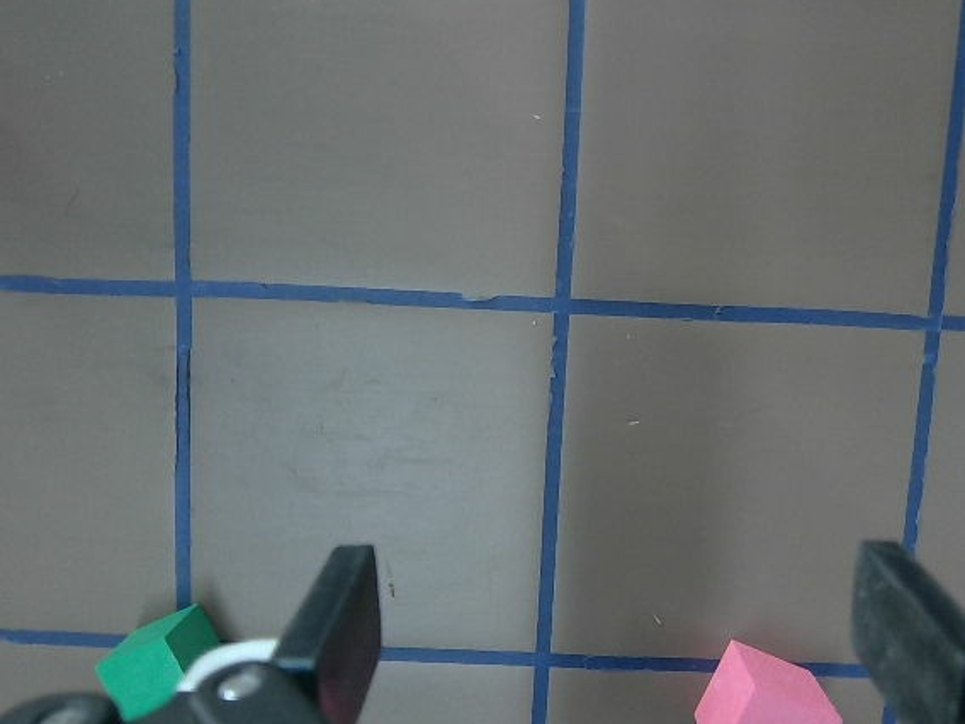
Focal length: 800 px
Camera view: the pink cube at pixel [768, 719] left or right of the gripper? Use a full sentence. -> Aligning the TCP with the pink cube at pixel [768, 719] requires a shift to the right.
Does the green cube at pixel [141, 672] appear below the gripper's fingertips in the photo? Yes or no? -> Yes.
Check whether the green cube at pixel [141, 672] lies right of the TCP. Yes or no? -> no
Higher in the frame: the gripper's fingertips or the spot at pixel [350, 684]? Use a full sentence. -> The gripper's fingertips are higher in the frame.
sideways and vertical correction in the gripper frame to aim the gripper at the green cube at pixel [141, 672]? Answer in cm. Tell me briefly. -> It's 26.5 cm to the left and 20.3 cm down.
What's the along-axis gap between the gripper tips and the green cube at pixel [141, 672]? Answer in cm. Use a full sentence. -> Measured along the approach axis, the fingertips are short of the green cube at pixel [141, 672] by 27.0 cm.
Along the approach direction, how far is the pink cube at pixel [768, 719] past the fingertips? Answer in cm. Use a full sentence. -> The approach-axis offset between the TCP and the pink cube at pixel [768, 719] is 27.4 cm.
